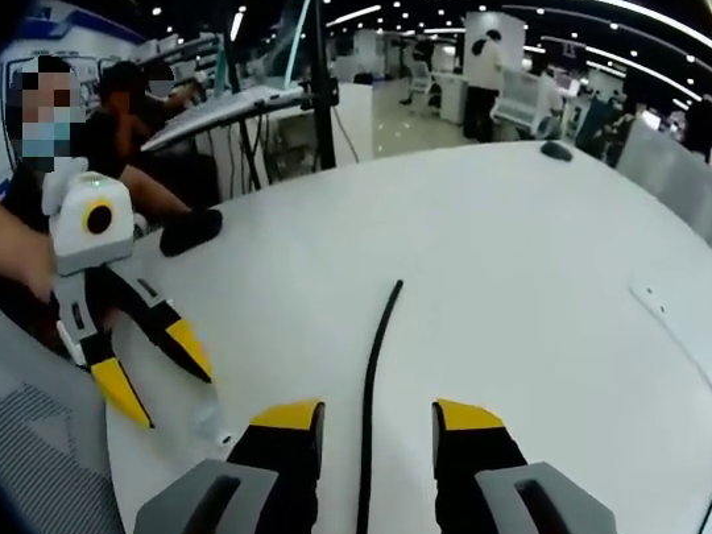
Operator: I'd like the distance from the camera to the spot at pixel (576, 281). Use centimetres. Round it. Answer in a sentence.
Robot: The depth is 25 centimetres.
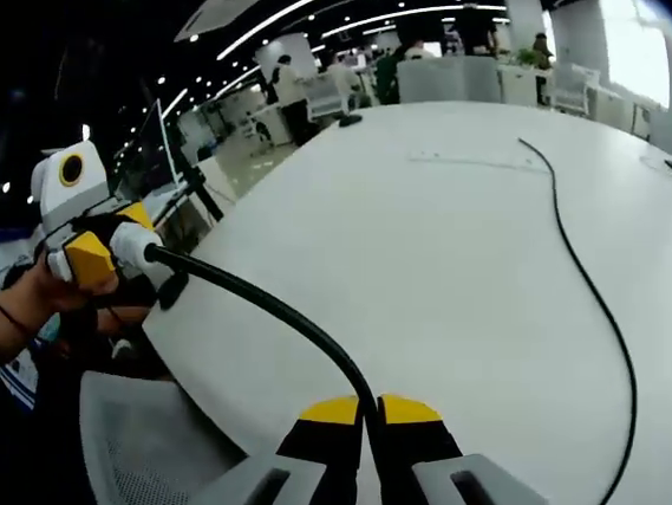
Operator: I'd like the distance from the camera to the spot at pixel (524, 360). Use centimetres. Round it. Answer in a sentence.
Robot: The depth is 17 centimetres.
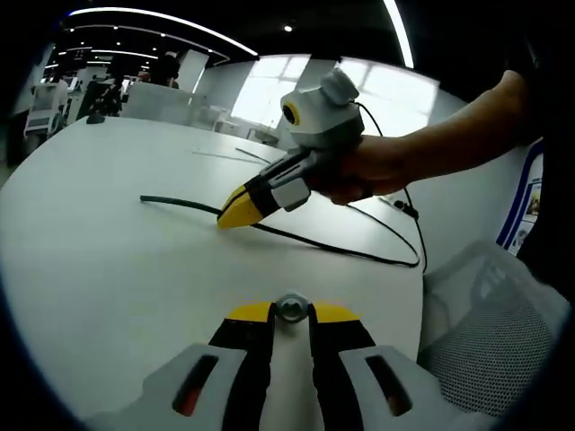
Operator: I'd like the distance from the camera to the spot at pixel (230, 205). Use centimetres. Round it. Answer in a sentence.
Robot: The depth is 20 centimetres.
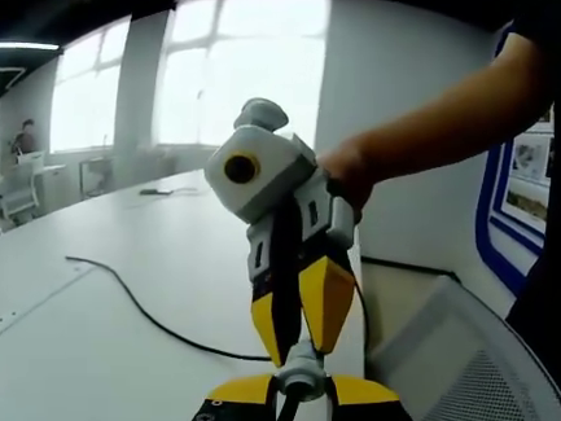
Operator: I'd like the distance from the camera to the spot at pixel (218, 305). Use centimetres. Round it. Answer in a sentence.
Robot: The depth is 45 centimetres.
